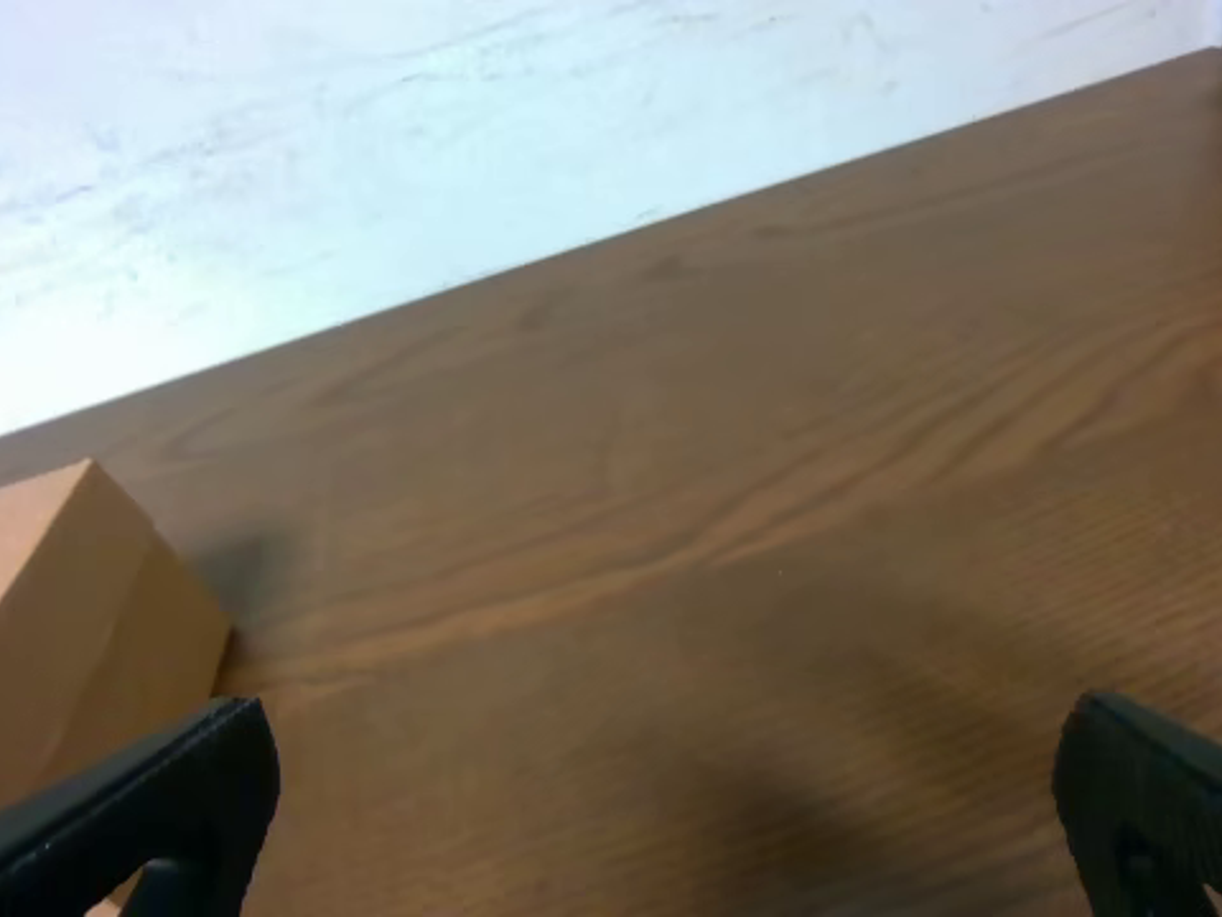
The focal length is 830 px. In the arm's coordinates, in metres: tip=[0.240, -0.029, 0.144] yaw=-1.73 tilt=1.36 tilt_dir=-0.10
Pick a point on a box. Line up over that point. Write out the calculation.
Box: pixel (42, 627)
Going straight down, the gripper lands: below the picture
Error right in the picture ≈ -0.225 m
Error up in the picture ≈ 0.121 m
Picture right, in the arm's axes = (cos(yaw), sin(yaw)) = (cos(-1.73), sin(-1.73)) = (-0.159, -0.987)
Picture up, in the arm's axes = (-sin(yaw), cos(yaw)) = (0.987, -0.159)
Move = error right * picture right + error up * picture up = -0.225 * (-0.159, -0.987) + 0.121 * (0.987, -0.159) = (0.155, 0.203) m
Goal = tip + move = (0.240, -0.029) + (0.155, 0.203) = (0.395, 0.174) m
Distance to move = sqrt(0.155^2 + 0.203^2) = 0.255 m
Lined up before the move (within 0.02 m)? 0.255 >= 0.02, so no
